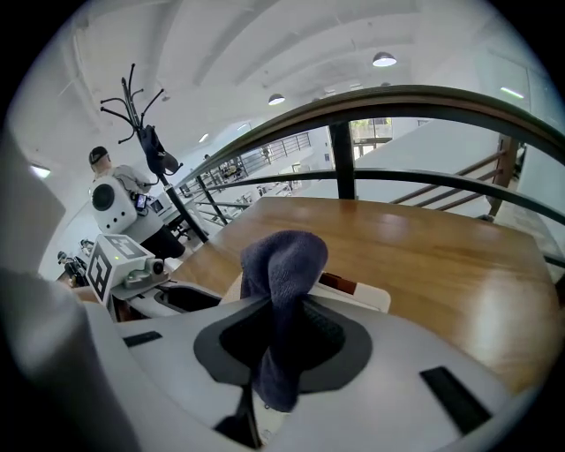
How far off is the point at <222, 307> from whoever took this picture in millimeters? Leave out the unit.
Answer:
75
Looking at this photo, what's the depth of the dark blue cloth at <281, 291> in millimeters? Leave out the unit.
Answer:
95
Along the optical axis, what's the offset from the point at <280, 272> to the point at <314, 230> in millimeters? Leave out the unit.
Answer:
216
